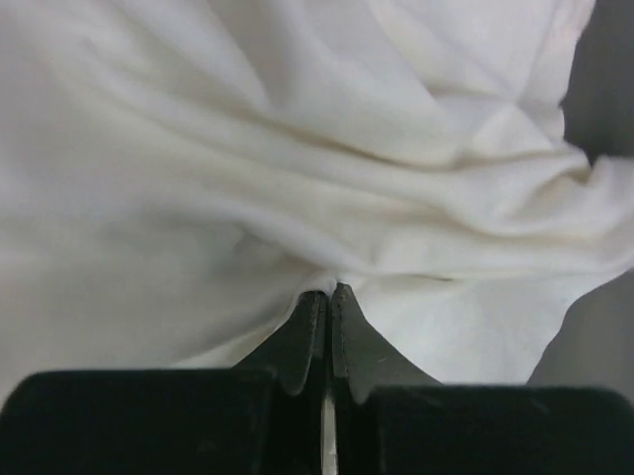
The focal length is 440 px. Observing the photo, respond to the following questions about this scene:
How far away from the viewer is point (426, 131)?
0.162 m

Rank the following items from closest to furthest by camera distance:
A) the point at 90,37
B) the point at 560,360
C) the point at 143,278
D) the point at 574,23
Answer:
the point at 90,37 < the point at 143,278 < the point at 574,23 < the point at 560,360

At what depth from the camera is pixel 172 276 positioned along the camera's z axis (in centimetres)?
14.9

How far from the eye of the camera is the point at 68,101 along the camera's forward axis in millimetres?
125

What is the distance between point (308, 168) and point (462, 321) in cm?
11.2

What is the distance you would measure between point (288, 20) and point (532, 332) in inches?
7.72

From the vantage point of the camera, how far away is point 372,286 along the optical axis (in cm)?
17.6

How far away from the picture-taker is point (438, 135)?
165mm

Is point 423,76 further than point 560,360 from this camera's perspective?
No

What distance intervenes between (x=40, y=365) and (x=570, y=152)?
0.228m

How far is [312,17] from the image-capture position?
0.141 m

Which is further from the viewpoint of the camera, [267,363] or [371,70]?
[371,70]

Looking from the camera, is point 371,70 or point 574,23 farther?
point 574,23

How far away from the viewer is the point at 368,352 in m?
0.087

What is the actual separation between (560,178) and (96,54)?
19.2 centimetres

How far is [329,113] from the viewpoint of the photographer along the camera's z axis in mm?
148

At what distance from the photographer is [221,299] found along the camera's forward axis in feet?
0.505

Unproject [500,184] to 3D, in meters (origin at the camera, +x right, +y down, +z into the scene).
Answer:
(0.077, -0.022, 0.179)

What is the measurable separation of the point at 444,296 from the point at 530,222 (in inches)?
1.97

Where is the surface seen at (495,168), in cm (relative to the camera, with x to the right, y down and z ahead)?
(7.4, -2.9, 17.8)

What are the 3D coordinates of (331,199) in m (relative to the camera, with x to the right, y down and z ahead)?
(0.005, -0.014, 0.160)

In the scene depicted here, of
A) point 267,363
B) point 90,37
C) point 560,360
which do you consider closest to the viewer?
point 267,363

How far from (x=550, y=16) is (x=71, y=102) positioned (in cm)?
18.8
